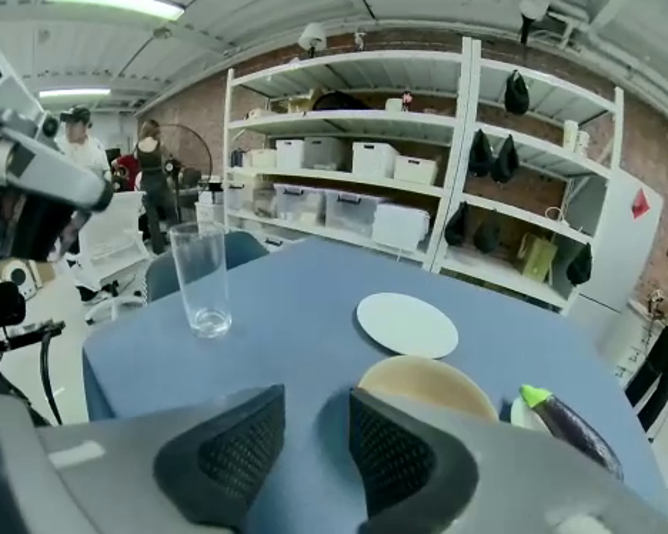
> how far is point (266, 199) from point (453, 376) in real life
185.7 centimeters
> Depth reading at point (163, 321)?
23.9 centimeters
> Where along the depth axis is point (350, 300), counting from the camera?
36.4 centimeters
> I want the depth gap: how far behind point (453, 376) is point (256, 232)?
175.5 centimeters
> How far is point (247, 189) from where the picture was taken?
178.6 centimeters
